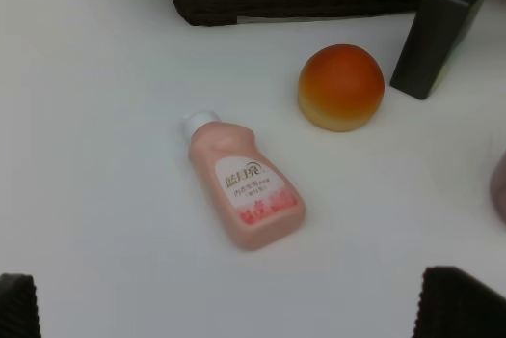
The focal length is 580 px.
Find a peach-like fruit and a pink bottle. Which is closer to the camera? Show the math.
Peach-like fruit: at (339, 88), depth ≈ 44.8 cm
Pink bottle: at (244, 195), depth ≈ 40.5 cm
Depths: 40.5 < 44.8
Answer: pink bottle
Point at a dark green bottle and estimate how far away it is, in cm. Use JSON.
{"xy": [443, 27], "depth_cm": 43.1}
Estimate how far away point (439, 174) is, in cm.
45.5
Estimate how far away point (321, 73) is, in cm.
45.7
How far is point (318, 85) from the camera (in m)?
0.458
